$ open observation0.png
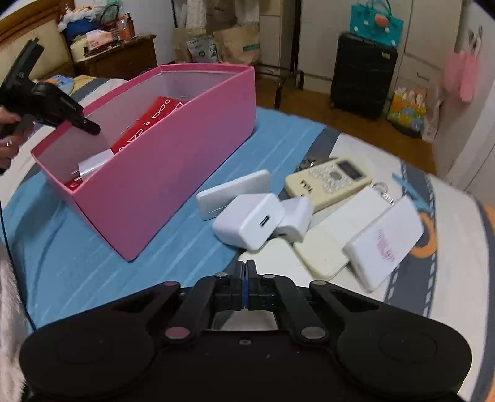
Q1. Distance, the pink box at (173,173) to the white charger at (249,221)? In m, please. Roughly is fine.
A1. roughly 0.10 metres

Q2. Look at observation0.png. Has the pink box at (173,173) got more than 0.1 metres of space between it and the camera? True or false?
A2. True.

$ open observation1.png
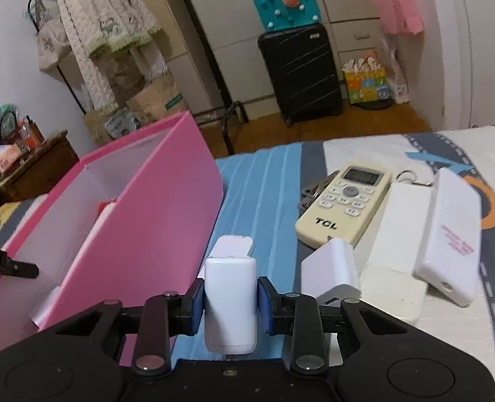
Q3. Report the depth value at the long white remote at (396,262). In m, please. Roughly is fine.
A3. The depth is 0.17 metres.

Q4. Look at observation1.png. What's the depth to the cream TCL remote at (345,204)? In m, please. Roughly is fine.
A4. Roughly 0.24 metres.

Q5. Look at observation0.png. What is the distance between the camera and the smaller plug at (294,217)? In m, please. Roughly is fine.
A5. Around 0.21 metres.

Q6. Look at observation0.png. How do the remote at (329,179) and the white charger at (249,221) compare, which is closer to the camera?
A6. I'd say the white charger.

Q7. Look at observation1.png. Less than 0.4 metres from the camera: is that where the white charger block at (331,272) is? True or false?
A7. True.

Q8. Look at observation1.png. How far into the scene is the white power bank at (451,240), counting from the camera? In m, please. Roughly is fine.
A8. The white power bank at (451,240) sits about 0.15 metres away.

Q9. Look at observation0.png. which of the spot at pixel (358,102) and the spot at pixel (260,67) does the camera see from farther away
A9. My answer is the spot at pixel (260,67).

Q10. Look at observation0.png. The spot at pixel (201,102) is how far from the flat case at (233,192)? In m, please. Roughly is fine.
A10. Roughly 0.10 metres.

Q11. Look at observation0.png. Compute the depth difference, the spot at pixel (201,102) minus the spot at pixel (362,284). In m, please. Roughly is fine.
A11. Roughly 0.03 metres farther from the camera.

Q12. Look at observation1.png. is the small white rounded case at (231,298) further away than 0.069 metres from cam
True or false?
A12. True.

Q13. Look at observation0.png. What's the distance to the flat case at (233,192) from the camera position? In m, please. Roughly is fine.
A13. Depth: 0.23 metres.

